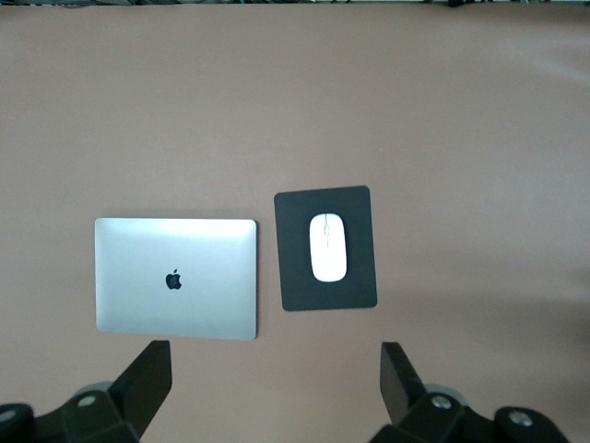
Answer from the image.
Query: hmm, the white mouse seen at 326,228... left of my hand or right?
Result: Right
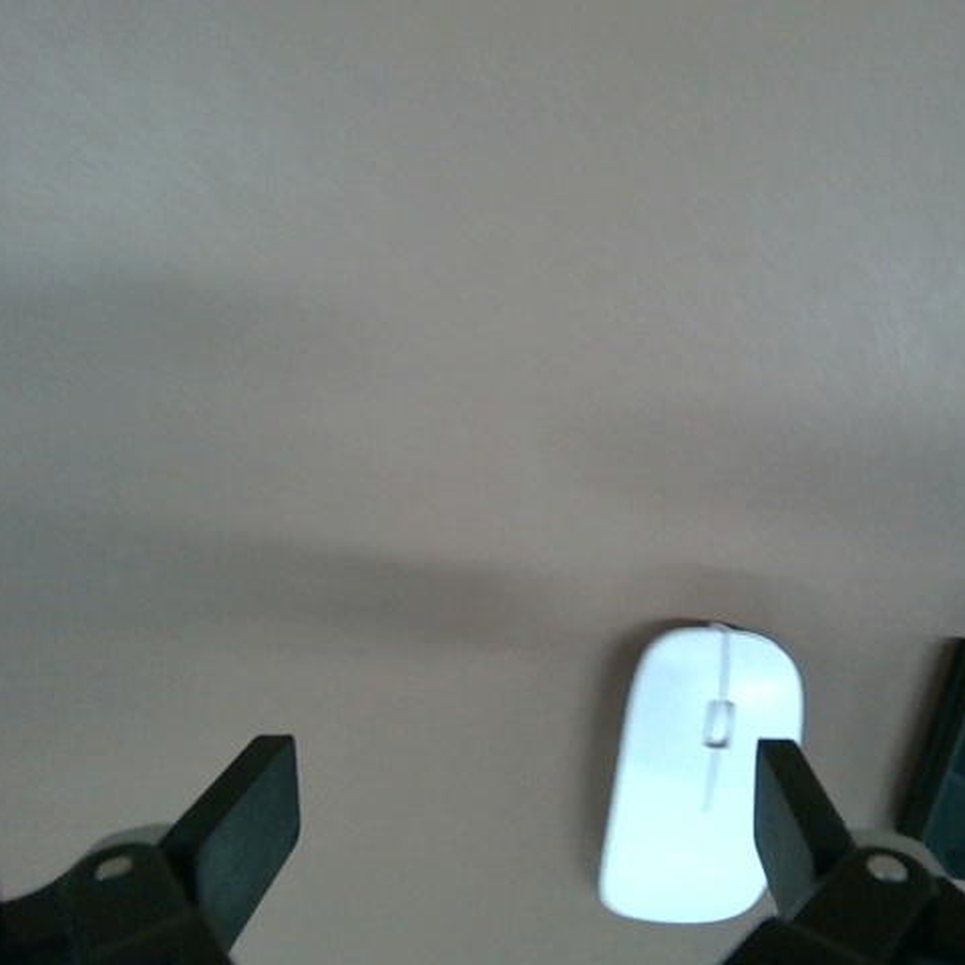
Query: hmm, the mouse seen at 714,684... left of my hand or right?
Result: Right
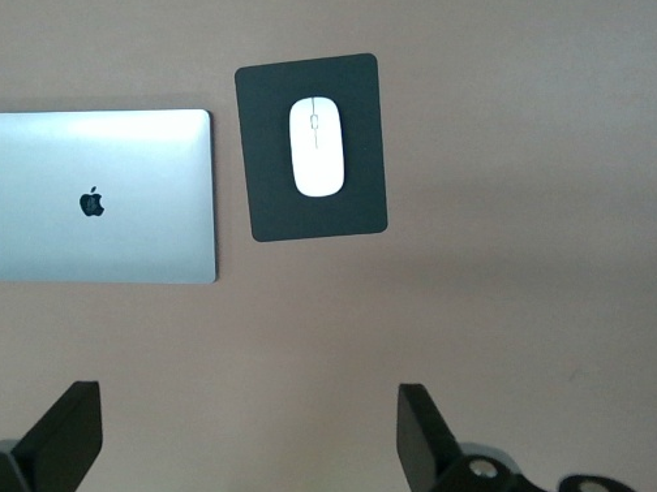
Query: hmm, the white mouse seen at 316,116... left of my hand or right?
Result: Right
